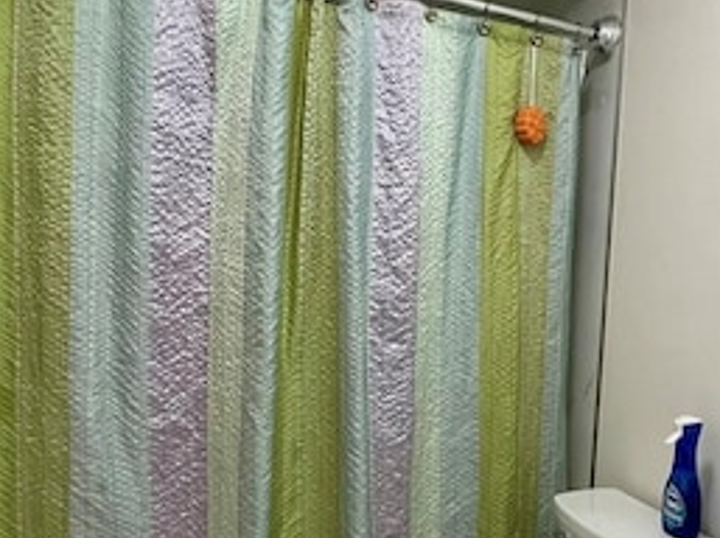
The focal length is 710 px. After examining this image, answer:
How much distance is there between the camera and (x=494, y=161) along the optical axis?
5.49ft

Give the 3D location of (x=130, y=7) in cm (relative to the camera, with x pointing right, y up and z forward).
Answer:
(-38, 46, 156)

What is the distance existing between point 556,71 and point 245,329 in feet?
3.03

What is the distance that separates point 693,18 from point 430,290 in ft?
2.57

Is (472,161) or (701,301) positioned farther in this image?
(472,161)

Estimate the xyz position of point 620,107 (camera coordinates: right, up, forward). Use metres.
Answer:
(0.63, 0.38, 1.67)

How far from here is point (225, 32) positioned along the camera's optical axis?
1.57 m

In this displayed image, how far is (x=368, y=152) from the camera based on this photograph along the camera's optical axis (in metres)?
1.59

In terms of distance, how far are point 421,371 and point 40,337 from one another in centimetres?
71

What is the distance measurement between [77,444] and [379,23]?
1028 millimetres

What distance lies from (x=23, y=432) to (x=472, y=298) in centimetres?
90

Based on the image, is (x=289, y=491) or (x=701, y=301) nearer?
(x=701, y=301)

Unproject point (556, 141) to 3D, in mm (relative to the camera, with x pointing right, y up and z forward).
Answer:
(474, 300, 1689)

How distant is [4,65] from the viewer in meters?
1.53

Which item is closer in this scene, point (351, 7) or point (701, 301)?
point (701, 301)

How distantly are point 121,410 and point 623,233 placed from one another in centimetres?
111

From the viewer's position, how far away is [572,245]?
174 centimetres

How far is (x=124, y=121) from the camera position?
1.55 metres

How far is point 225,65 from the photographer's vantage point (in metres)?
1.57

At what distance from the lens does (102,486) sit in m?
1.49

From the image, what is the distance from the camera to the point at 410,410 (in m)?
1.60
